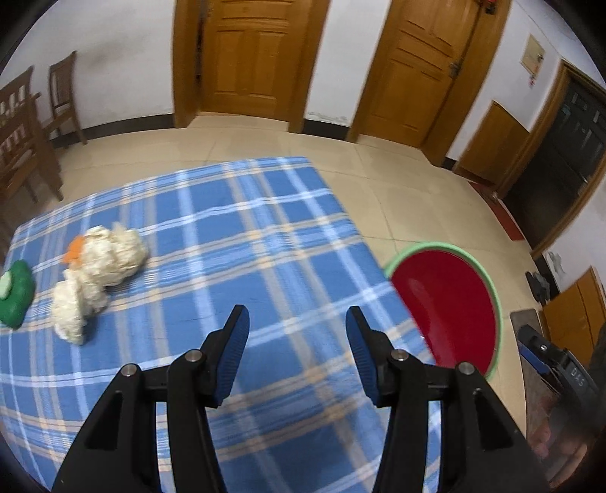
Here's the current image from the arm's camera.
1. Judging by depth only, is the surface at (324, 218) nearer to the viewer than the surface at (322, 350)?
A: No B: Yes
A
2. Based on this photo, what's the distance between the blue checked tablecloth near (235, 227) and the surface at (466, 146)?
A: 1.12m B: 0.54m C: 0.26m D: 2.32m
D
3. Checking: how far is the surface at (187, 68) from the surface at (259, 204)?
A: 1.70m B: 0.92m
A
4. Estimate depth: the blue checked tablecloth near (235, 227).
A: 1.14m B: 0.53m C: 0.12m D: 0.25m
D
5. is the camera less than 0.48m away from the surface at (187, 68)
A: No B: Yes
A
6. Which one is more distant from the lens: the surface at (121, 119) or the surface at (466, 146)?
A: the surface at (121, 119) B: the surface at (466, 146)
B
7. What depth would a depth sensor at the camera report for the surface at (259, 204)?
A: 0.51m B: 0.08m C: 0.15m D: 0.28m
D
